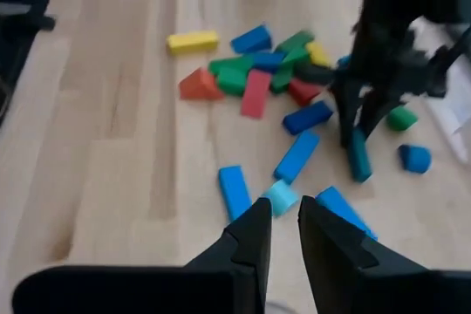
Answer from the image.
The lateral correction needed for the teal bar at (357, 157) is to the right.
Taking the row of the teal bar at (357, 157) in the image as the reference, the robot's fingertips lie below it.
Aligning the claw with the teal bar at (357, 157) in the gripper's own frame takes 11cm to the right and 7cm down.
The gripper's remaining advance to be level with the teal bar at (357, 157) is 23cm.
